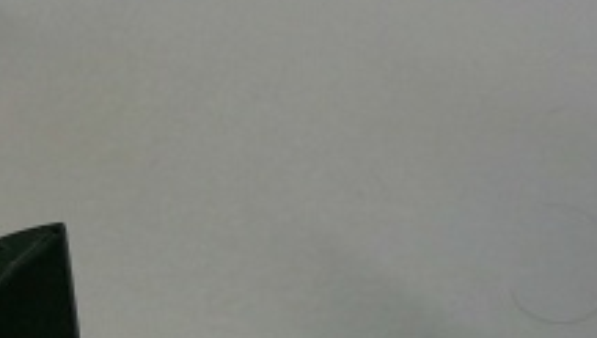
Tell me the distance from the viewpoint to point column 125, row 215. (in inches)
about 8.1 in

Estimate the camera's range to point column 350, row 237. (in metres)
about 0.181 m

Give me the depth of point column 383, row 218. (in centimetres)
about 18.3 cm

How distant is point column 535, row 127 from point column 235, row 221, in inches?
about 4.0 in

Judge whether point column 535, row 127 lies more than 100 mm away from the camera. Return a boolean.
true

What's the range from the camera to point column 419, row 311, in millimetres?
about 161 mm

